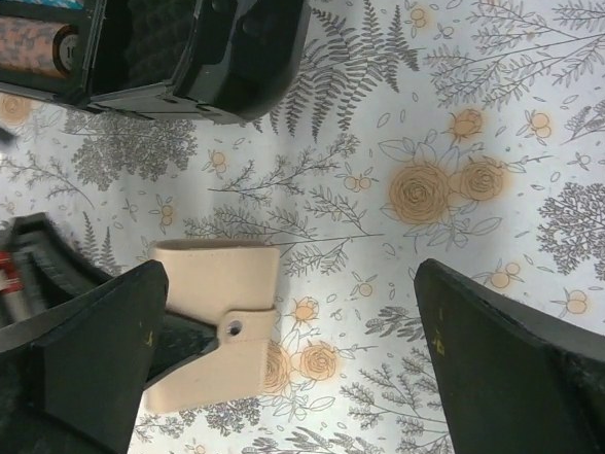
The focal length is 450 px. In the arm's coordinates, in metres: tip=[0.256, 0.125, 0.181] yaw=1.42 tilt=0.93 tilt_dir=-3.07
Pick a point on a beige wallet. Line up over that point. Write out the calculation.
Beige wallet: pixel (222, 271)
Where the gripper would land: (363, 244)
Gap right in the picture ≈ -0.073 m
Gap up in the picture ≈ -0.013 m
Picture right, in the arm's axes = (cos(yaw), sin(yaw)) = (cos(1.42), sin(1.42)) = (0.150, 0.989)
Picture up, in the arm's axes = (-sin(yaw), cos(yaw)) = (-0.989, 0.150)
Move = gap right × picture right + gap up × picture up = -0.073 × (0.150, 0.989) + (-0.013) × (-0.989, 0.150) = (0.002, -0.074) m
Target = tip + move = (0.256, 0.125) + (0.002, -0.074) = (0.258, 0.051) m
Distance to move = √(0.002² + (-0.074)²) = 0.074 m
Already lined up (within 0.02 m)? 0.074 ≥ 0.02, so no
